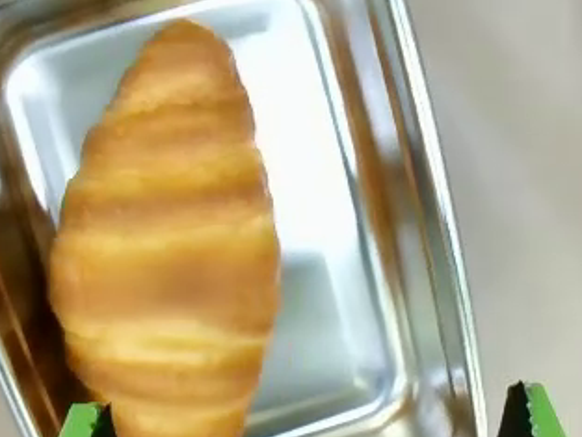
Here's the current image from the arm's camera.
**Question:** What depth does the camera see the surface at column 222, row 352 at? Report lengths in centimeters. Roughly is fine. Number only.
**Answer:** 19

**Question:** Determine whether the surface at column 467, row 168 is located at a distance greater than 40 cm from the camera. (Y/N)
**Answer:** N.

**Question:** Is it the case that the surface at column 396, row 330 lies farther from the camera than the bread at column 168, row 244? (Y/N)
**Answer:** Y.

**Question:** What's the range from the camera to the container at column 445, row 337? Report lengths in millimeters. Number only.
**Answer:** 192

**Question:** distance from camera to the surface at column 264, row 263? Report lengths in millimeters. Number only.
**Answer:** 189

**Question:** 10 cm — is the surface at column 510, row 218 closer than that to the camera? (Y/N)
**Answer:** N.

